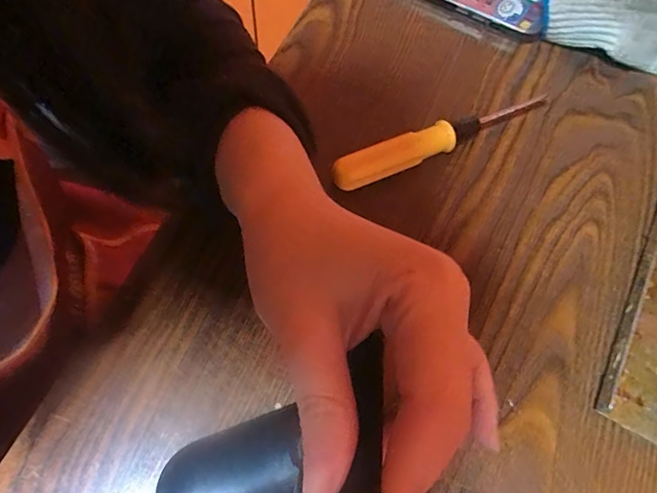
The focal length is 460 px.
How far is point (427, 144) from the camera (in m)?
0.283
